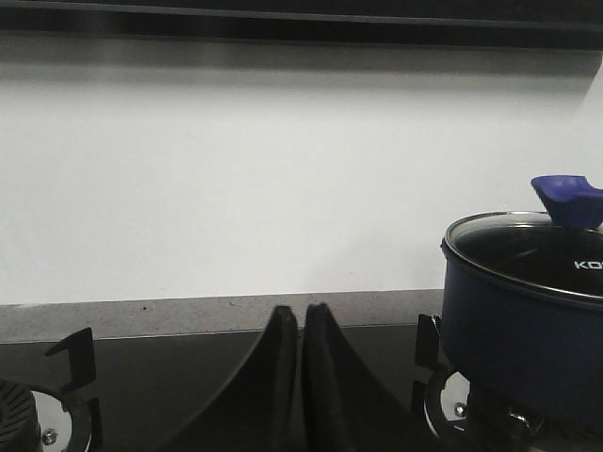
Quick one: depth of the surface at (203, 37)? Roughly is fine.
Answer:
45 centimetres
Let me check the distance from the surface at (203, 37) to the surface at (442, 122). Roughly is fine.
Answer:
30 centimetres
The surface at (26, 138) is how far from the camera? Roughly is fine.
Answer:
50 centimetres
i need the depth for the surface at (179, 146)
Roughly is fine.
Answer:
53 centimetres
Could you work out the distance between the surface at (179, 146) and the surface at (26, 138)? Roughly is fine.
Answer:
16 centimetres
